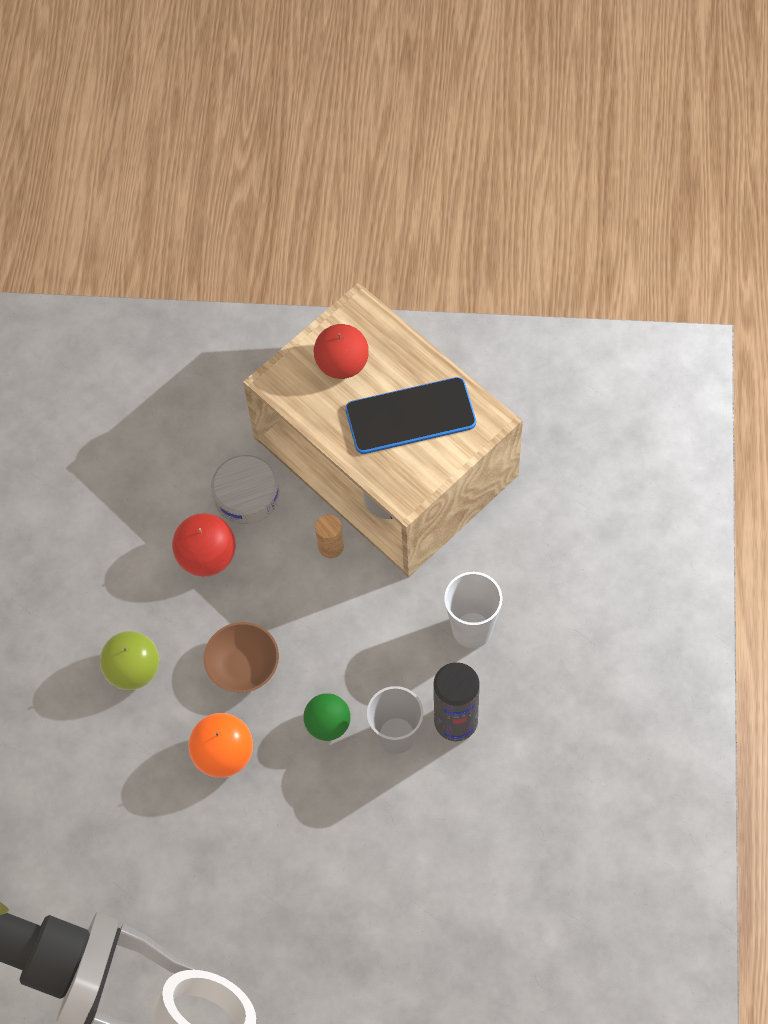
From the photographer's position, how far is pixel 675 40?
3.756 metres

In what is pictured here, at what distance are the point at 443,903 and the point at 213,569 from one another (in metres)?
0.497

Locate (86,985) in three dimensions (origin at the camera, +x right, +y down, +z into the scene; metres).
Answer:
(-0.281, 0.447, 1.827)

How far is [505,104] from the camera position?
370.1 cm

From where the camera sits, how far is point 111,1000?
2214 millimetres

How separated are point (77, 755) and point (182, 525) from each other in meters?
0.308

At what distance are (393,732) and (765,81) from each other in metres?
1.891

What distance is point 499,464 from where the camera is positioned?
7.873 ft

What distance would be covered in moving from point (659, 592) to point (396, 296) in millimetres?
1257

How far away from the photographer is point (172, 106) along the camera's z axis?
12.213ft

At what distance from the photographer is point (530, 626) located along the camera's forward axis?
7.865 feet

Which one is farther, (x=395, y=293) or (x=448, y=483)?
(x=395, y=293)

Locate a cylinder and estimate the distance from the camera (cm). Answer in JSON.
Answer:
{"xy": [329, 536], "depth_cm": 239.0}

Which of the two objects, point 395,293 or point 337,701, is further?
point 395,293

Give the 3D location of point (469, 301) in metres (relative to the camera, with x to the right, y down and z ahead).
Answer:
(0.155, -0.382, 3.514)

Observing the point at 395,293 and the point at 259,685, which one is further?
the point at 395,293

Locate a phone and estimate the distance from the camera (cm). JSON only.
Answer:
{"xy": [410, 415], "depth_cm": 235.2}

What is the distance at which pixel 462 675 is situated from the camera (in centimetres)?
222.9

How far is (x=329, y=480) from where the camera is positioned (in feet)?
8.145
